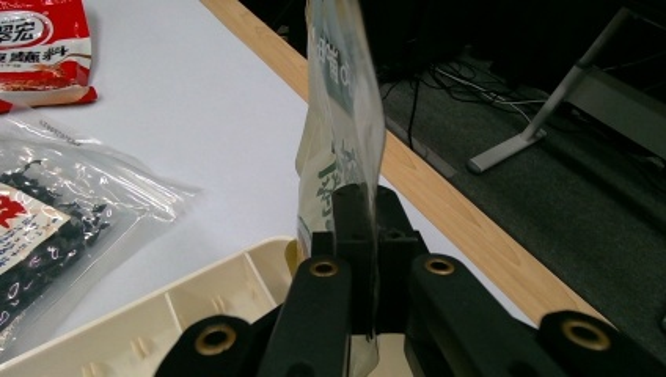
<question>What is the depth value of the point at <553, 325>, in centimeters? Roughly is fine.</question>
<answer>About 6 centimeters.</answer>
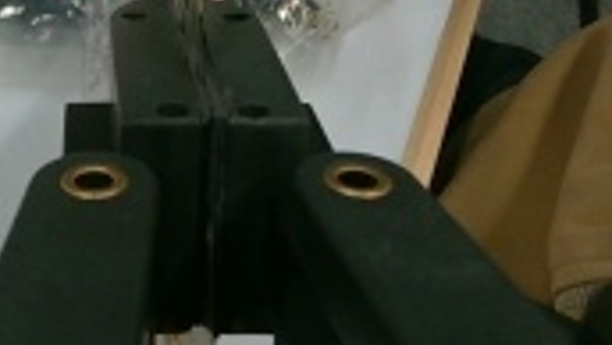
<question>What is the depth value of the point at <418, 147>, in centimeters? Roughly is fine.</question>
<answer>About 32 centimeters.</answer>
